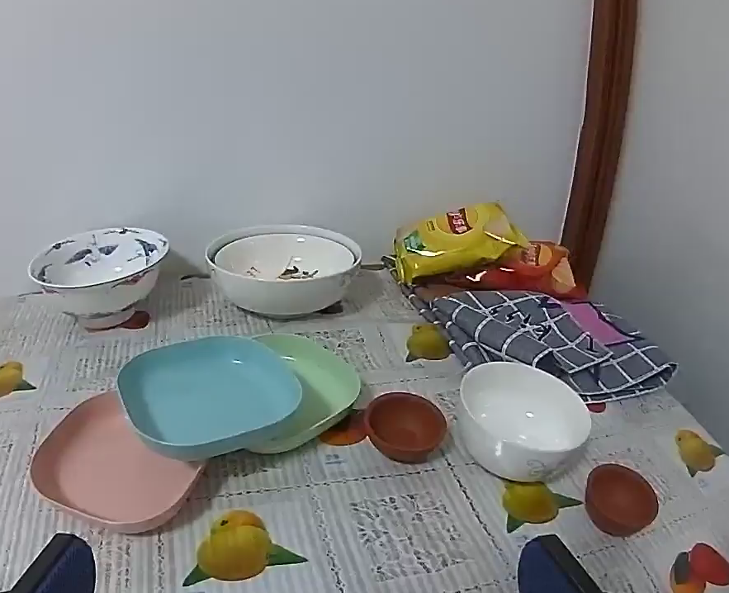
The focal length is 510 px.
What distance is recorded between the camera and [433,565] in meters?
0.325

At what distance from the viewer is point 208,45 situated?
599 millimetres

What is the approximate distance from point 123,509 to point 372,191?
0.572 m

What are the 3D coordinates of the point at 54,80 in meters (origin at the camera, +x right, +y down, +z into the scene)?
(-0.392, -0.310, 0.542)

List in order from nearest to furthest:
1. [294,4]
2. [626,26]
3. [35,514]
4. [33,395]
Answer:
[35,514], [33,395], [294,4], [626,26]

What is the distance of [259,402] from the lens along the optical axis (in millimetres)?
418

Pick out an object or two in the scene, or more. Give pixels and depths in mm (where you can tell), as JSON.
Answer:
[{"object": "pink plate", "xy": [105, 477], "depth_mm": 355}, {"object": "blue plate", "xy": [208, 400], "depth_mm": 418}, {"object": "large white bowl", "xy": [282, 267], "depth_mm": 713}, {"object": "blue-patterned bowl", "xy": [97, 271]}, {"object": "folded checked cloth", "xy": [547, 337]}, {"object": "small brown bowl", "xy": [404, 425], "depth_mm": 444}]

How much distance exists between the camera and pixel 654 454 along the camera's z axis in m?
0.462

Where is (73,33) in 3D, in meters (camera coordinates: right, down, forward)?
(-0.360, -0.369, 0.526)

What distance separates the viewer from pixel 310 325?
0.600m

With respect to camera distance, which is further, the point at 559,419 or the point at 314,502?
the point at 559,419

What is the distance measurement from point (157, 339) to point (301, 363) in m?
0.179

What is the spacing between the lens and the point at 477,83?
737 millimetres

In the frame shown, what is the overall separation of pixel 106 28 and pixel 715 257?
88.5 centimetres

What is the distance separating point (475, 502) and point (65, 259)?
0.582m

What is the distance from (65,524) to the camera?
0.312m

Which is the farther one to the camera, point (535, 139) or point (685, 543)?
point (535, 139)

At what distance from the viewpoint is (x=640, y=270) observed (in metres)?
0.775
